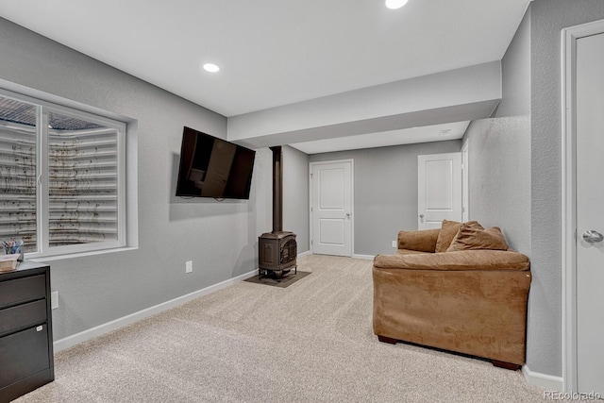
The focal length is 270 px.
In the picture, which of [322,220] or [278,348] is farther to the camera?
[322,220]

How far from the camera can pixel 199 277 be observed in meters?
3.29

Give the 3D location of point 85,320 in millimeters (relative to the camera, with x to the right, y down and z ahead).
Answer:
(-1807, 992, 2217)

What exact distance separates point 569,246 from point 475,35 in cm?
156

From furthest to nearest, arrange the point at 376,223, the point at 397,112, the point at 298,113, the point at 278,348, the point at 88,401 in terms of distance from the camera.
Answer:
1. the point at 376,223
2. the point at 298,113
3. the point at 397,112
4. the point at 278,348
5. the point at 88,401

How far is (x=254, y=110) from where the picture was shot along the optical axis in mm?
3445

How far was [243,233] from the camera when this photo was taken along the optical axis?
4039 millimetres

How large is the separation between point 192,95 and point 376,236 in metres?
4.16

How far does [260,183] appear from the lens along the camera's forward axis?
4461 millimetres

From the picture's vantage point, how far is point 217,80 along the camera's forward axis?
2646 mm

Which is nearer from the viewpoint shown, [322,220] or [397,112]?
[397,112]

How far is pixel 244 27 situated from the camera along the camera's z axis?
1870 millimetres

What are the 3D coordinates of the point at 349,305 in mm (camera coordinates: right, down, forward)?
(533, 1161, 2971)

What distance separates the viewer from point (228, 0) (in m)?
1.62

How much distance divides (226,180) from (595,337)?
11.2 feet

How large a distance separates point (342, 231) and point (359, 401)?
170 inches

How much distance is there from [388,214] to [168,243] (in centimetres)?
404

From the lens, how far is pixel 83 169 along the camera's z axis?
7.89ft

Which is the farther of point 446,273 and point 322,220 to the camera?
point 322,220

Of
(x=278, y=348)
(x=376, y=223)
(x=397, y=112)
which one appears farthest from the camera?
(x=376, y=223)

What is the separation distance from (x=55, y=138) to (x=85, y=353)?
1744mm

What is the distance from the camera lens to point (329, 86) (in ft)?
9.08

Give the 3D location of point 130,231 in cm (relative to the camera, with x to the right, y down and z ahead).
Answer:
(-171, 30, 265)
